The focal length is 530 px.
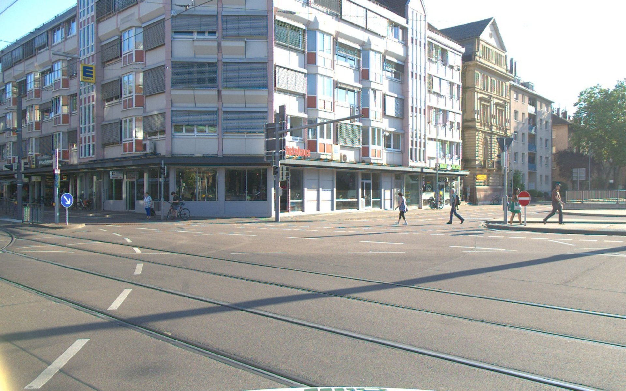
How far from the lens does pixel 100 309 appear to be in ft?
23.9

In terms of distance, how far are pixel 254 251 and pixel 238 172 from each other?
28.9m

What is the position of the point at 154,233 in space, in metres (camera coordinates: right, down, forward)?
(-6.66, 1.59, 21.35)

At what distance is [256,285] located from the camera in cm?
912

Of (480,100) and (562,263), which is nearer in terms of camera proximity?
(562,263)

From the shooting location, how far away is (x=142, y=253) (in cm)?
1389

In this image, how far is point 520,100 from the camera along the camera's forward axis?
7724 centimetres

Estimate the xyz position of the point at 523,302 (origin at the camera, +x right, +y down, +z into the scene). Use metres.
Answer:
(3.03, 1.55, 7.76)

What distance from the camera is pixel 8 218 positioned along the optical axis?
32.5 metres

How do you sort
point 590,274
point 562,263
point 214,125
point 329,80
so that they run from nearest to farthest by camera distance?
1. point 590,274
2. point 562,263
3. point 214,125
4. point 329,80

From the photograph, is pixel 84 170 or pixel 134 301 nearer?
pixel 134 301

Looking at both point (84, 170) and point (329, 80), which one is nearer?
point (329, 80)

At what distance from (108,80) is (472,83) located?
3994 cm

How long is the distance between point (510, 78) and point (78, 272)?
6703 centimetres

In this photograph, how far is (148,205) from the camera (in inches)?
1286

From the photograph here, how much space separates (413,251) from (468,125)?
50.7m

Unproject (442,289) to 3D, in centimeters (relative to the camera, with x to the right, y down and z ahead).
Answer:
(206, 154, 872)

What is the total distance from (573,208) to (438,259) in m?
35.2

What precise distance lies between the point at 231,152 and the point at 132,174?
10057 mm

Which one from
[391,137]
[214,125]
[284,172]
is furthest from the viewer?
[391,137]

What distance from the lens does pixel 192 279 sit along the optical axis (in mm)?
9779

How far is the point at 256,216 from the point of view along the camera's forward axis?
34.9 meters

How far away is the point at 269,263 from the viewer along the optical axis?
11845 millimetres
